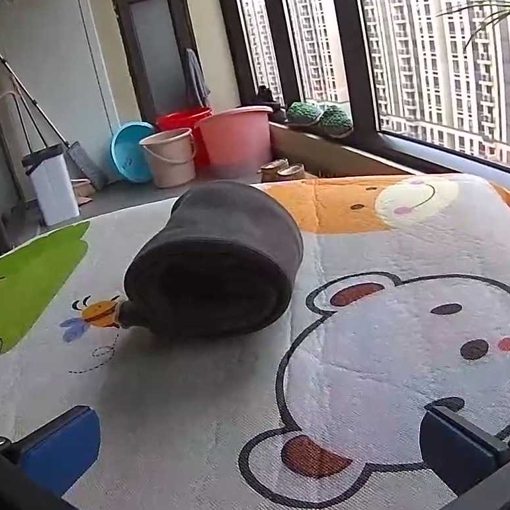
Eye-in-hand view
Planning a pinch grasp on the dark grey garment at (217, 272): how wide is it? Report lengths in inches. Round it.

4 in

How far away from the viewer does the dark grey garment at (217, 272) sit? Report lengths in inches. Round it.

13 in

